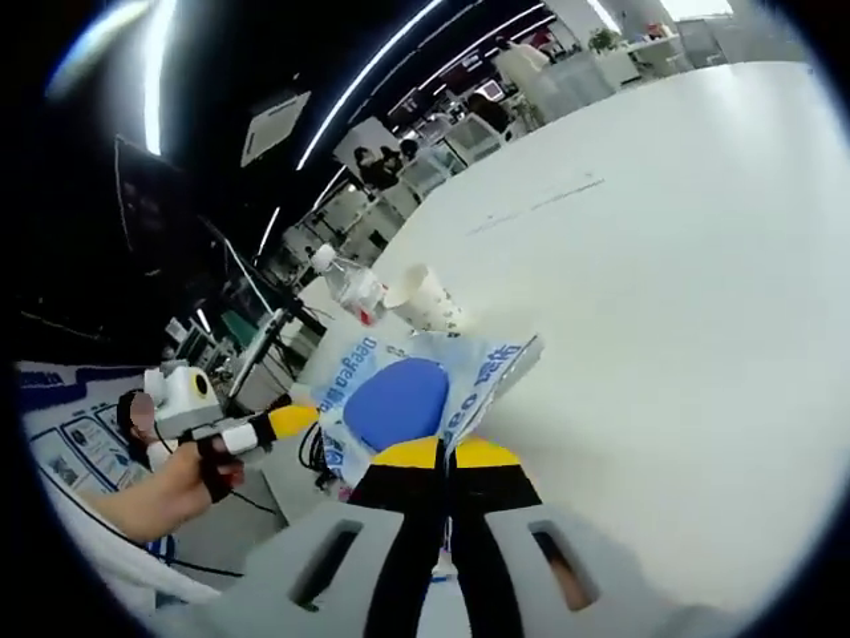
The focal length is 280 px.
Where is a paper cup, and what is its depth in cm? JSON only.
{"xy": [420, 299], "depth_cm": 28.8}
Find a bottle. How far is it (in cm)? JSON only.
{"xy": [355, 286], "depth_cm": 32.9}
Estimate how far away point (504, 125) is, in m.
2.22
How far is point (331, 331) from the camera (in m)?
0.73
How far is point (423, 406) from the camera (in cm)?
14.9
